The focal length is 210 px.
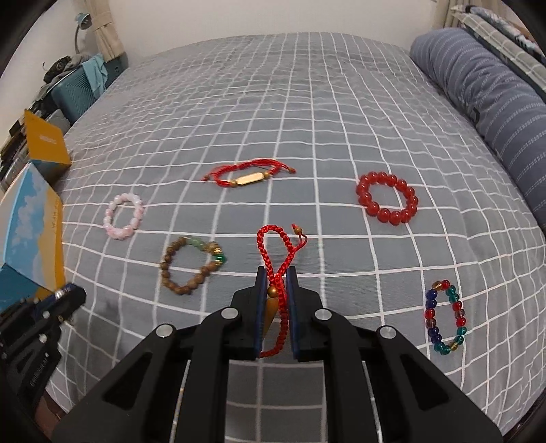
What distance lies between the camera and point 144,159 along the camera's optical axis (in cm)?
28.1

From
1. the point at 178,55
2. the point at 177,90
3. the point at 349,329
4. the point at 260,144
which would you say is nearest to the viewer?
the point at 349,329

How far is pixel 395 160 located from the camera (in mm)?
254

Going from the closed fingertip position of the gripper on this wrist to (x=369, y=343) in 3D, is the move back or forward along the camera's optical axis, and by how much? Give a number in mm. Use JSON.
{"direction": "back", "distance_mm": 69}

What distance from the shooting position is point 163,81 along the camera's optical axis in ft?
1.819

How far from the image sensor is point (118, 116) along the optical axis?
441 millimetres

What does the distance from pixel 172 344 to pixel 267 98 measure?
1.428 feet

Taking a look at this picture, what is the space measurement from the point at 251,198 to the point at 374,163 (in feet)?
0.541

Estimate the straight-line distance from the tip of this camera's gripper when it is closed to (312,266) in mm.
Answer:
54

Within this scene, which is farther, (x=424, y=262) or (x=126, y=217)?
(x=126, y=217)

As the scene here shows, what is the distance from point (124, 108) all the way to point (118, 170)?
1.361ft

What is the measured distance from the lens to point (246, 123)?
0.318 m

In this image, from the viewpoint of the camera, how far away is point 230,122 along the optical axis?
1.067ft

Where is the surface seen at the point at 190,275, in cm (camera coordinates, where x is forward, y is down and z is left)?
(17.3, 4.8, 7.9)

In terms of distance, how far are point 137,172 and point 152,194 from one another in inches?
2.93

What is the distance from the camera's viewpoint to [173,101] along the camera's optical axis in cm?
42.8

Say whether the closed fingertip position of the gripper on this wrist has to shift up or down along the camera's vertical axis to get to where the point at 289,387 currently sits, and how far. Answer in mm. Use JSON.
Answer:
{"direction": "down", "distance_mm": 90}

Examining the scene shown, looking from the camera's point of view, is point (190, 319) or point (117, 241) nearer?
point (190, 319)

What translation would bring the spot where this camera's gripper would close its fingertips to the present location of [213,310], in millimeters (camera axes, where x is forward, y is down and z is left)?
(28, 36, 55)

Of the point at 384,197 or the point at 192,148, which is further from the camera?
the point at 192,148

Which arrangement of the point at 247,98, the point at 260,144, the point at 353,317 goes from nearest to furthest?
the point at 353,317 → the point at 260,144 → the point at 247,98

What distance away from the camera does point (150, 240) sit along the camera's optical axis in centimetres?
19.5

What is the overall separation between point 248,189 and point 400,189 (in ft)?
0.588

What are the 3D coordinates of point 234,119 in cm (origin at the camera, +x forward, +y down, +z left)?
(32.9, -17.9, 7.6)

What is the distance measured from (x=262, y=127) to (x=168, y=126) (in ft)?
0.650

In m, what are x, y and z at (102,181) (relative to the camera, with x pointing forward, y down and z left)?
(0.259, -0.069, 0.301)

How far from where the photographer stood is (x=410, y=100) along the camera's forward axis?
39.1cm
